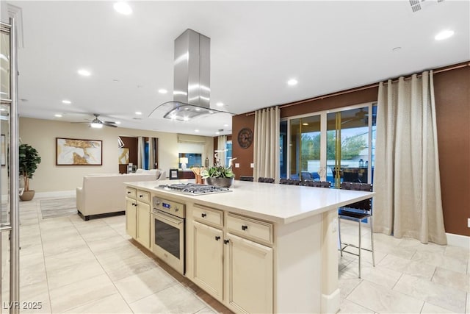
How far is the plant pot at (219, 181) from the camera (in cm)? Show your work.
Edges: (206, 182), (232, 182)
Physical size ≈ 30.4 cm
Apparent size = 232 - 206 = 26 px
Focal length ≈ 220 px
Distance from the camera = focal length × physical size / apparent size = 220 × 30.4 / 26 = 257.2 cm
